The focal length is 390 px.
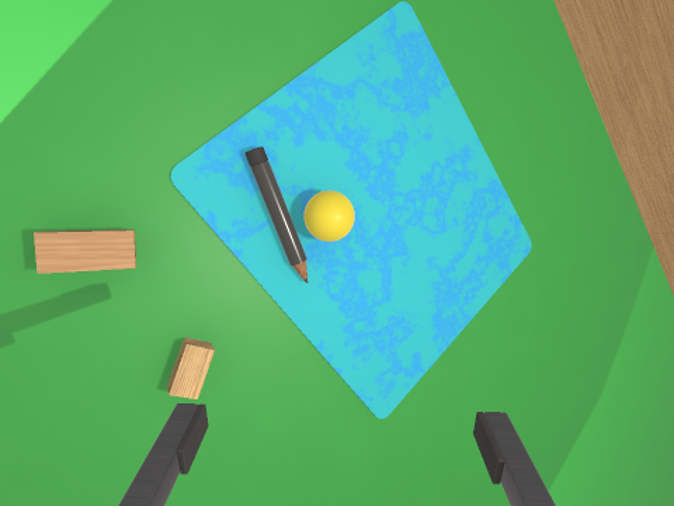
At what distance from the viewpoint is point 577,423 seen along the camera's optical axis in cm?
63.8

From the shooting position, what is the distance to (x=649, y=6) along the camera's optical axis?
1.61 meters

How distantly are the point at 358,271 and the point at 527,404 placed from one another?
1.184 ft

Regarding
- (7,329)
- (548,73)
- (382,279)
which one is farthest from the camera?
(548,73)

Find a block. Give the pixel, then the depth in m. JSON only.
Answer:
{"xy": [190, 368], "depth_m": 0.338}

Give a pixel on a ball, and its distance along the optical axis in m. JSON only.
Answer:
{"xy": [329, 215], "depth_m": 0.353}

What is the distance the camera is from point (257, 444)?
0.40 meters

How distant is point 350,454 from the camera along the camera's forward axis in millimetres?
447

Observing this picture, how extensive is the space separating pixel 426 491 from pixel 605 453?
1.308 ft

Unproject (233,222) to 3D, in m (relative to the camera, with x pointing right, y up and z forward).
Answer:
(-0.097, 0.028, 0.362)

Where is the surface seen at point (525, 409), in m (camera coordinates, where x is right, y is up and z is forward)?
(0.279, -0.232, 0.577)

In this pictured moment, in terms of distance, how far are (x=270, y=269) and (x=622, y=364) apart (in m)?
0.66

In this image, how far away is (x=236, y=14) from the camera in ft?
1.15

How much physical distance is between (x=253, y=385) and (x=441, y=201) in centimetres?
29.7

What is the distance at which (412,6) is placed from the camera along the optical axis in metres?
0.43

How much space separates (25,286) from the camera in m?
0.30

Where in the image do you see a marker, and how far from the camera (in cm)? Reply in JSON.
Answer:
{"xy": [277, 210], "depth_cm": 36.1}

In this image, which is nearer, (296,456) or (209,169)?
(209,169)

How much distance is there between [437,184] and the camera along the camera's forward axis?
463mm

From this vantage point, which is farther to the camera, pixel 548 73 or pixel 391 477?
pixel 548 73
